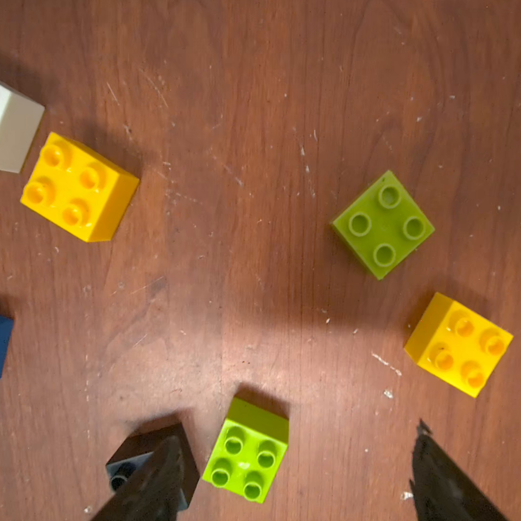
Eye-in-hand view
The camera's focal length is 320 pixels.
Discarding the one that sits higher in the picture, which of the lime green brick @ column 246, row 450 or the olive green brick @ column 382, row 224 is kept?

the lime green brick

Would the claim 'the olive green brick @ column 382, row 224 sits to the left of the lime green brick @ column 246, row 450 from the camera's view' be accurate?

no

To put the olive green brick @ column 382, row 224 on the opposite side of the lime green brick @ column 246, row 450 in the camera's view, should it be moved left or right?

left

